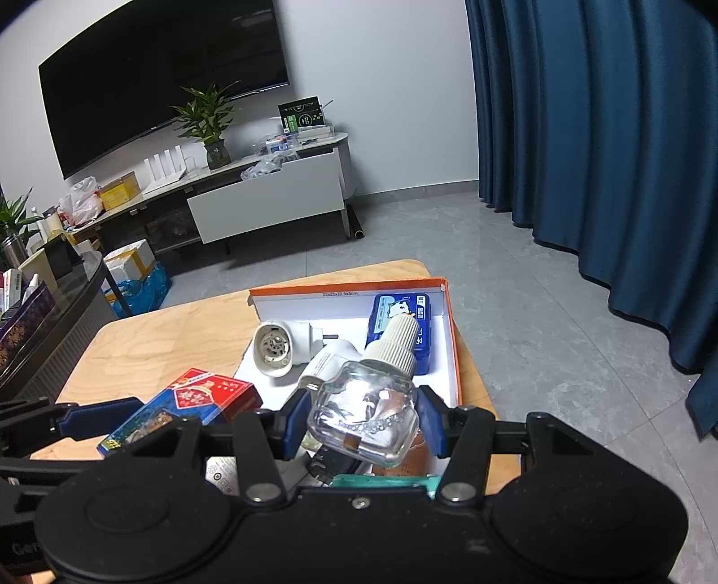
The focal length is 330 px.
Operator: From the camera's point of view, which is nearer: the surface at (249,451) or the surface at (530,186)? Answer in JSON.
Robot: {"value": "surface at (249,451)"}
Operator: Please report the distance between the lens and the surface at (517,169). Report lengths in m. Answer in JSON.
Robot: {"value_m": 1.24}
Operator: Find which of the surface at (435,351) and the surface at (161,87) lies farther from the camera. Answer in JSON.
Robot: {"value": "surface at (161,87)"}
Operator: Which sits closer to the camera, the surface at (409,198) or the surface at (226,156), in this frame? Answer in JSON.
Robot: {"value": "surface at (226,156)"}
